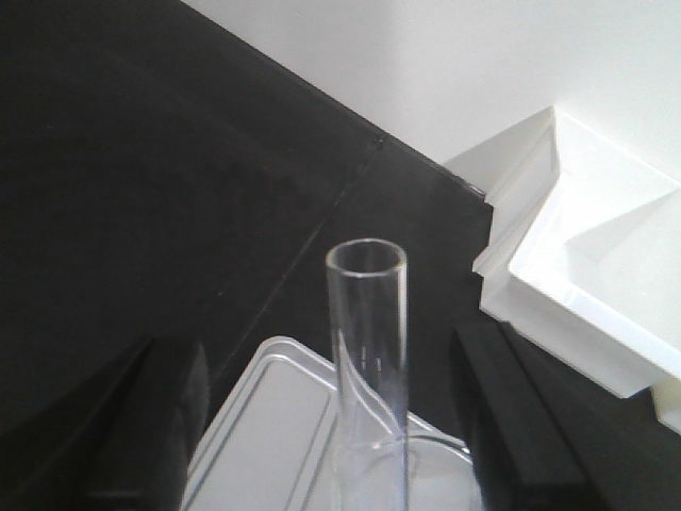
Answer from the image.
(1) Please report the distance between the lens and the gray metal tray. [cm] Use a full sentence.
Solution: In this image, the depth of the gray metal tray is roughly 24.3 cm.
